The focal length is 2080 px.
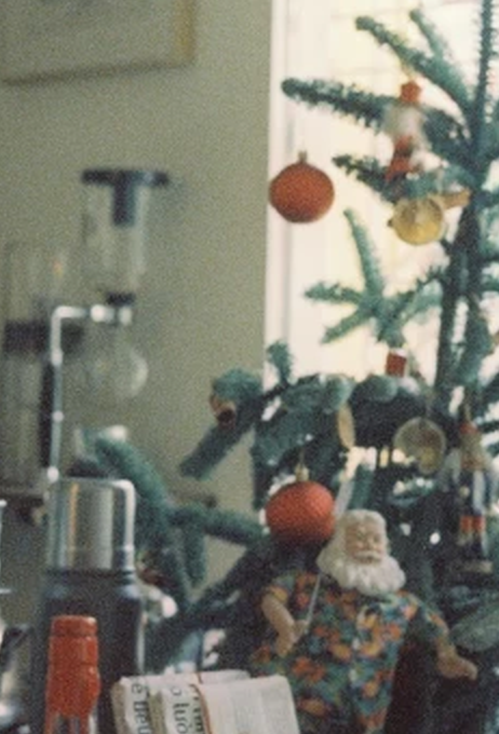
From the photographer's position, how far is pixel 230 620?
1.96 m

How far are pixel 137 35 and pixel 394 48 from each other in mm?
903

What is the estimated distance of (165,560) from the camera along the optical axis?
2.10 metres

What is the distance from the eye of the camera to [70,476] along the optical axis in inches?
81.4

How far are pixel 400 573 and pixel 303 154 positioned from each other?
1.88 feet

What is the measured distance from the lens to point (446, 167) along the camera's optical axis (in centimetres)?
204

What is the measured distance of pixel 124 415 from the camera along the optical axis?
2.95 m

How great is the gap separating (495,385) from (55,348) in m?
0.92

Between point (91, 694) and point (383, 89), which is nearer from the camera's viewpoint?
point (91, 694)

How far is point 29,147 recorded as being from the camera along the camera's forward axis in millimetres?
3145

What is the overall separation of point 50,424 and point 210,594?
0.87m

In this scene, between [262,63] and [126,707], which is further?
[262,63]

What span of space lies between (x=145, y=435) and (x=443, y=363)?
95 centimetres

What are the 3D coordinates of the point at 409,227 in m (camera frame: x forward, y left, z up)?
(1.98, -0.15, 0.13)

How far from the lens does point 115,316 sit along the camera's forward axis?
2866 millimetres

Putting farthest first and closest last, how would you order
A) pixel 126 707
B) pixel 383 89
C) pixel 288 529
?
1. pixel 383 89
2. pixel 288 529
3. pixel 126 707

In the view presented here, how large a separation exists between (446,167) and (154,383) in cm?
95

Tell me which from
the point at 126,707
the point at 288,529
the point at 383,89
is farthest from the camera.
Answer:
the point at 383,89

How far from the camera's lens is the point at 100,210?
9.34 feet

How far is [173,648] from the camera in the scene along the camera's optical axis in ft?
6.64

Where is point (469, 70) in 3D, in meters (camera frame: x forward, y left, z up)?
(2.54, -0.27, 0.36)

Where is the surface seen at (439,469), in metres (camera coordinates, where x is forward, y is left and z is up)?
(1.97, -0.18, -0.10)

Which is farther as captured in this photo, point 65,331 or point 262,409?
point 65,331
